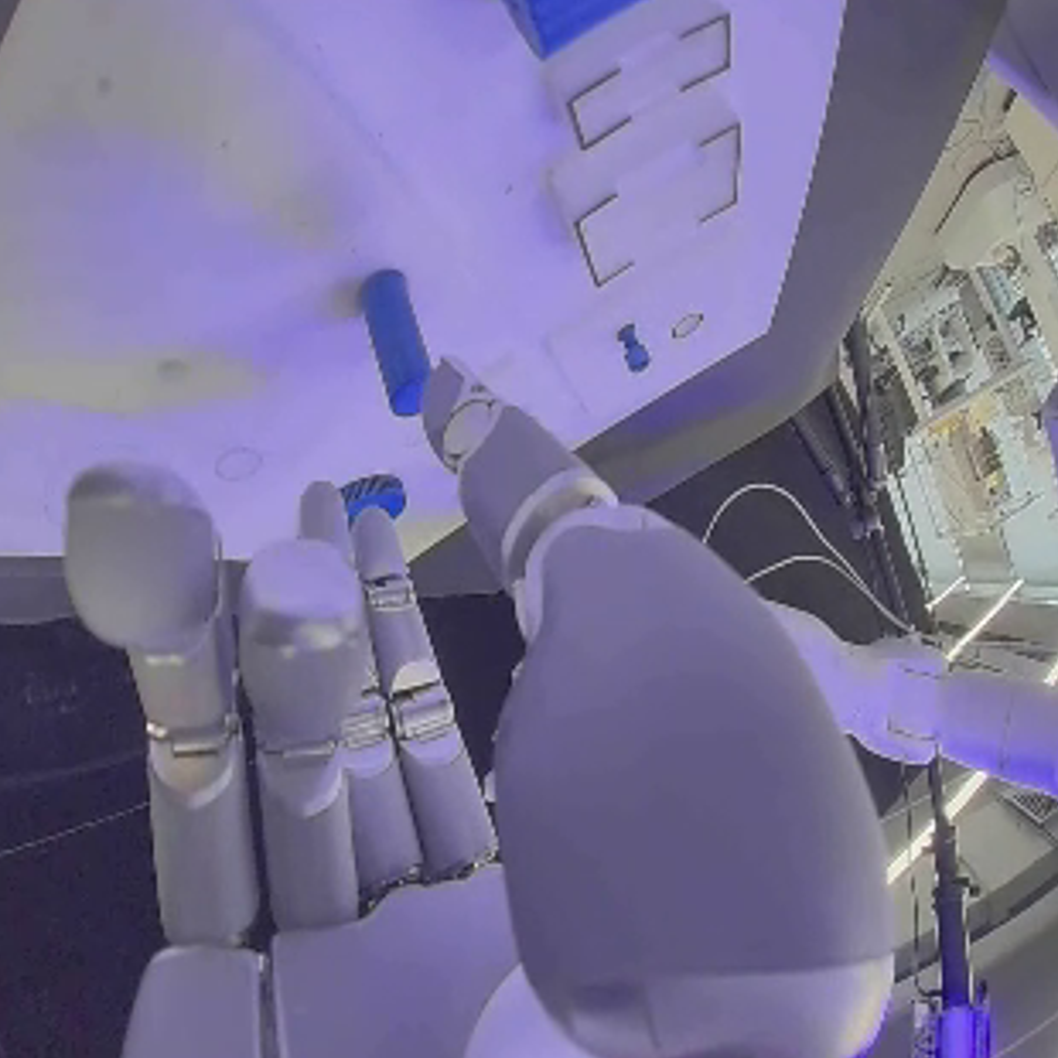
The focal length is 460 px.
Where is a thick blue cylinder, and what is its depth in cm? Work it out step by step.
Pixel: (404, 363)
Opposite edges: (378, 275), (417, 409)
Size in the image = √((417 − 378)² + (409 − 275)²) = 140 px
Real size ≈ 4.3 cm
Distance = focal length × real size ÷ size in the image = 460 × 4.3 ÷ 140 = 14.1 cm
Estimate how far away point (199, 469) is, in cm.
17.6
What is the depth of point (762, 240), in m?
0.211
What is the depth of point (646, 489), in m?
0.658
